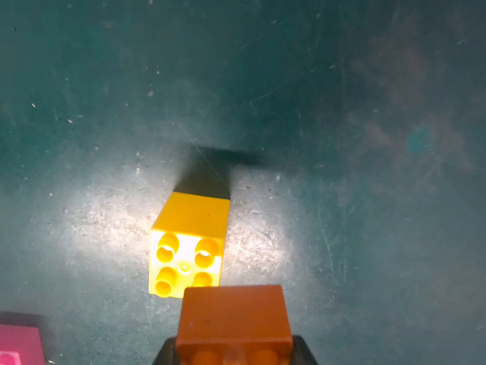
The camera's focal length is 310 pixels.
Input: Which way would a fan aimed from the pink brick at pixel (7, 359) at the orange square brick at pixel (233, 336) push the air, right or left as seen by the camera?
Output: Right.
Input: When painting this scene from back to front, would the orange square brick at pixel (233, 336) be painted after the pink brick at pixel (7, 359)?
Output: Yes.
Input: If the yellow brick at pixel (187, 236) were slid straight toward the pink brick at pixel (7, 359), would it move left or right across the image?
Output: Left.
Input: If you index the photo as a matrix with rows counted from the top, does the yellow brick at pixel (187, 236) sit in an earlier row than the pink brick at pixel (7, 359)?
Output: Yes.
